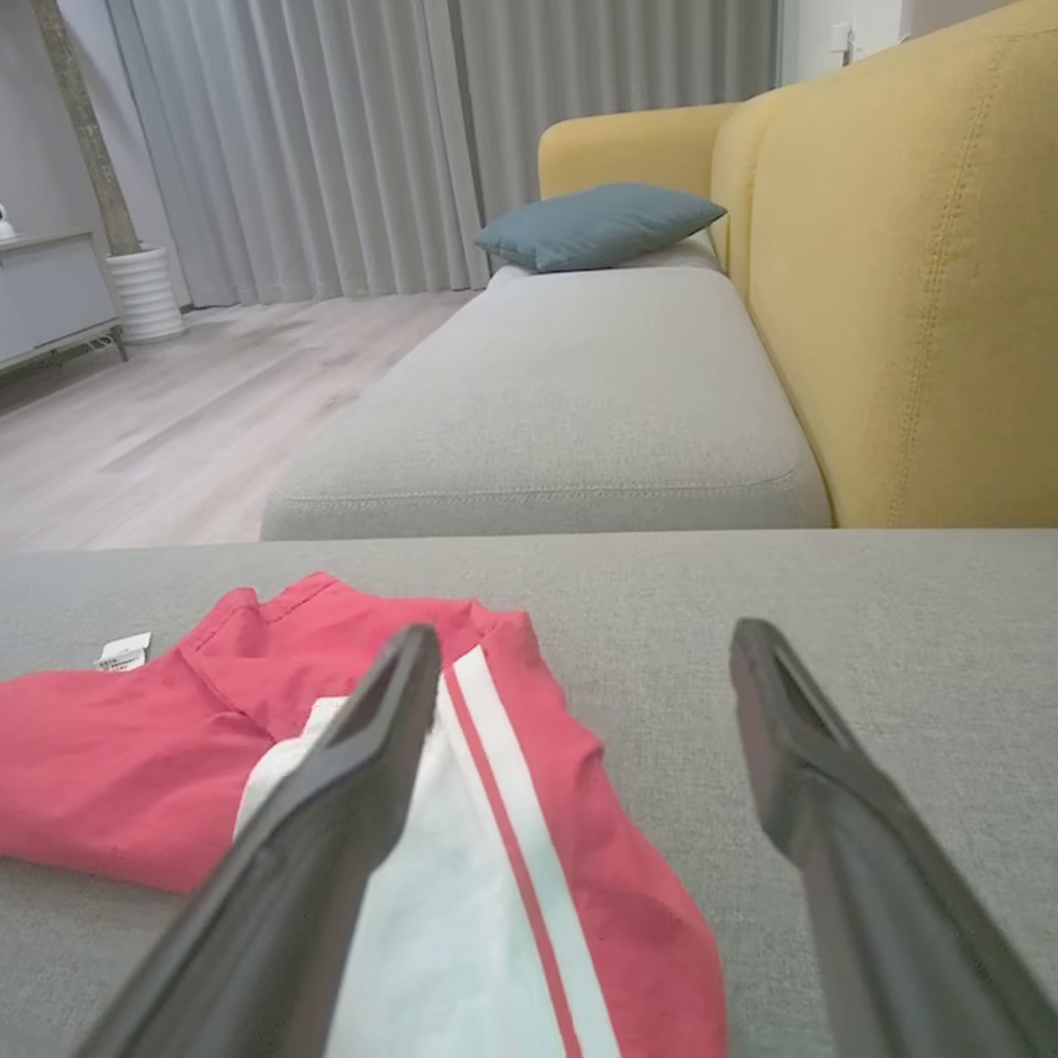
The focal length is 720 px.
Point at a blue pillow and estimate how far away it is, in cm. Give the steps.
Position in the image: (589, 229)
Edge pixels: (491, 253), (707, 201)
Size in pixels = sqrt((707 - 491)^2 + (253 - 201)^2) = 222 px
Real size: about 53.1 cm
Distance = focal length * real size / size in pixels = 720 * 53.1 / 222 = 172.2 cm
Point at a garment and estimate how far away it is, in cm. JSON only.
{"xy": [531, 945], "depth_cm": 18.6}
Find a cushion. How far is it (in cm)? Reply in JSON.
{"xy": [582, 413], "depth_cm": 74.4}
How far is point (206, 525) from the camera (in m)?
1.476
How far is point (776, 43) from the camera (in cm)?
295.2
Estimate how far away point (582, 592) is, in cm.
41.9
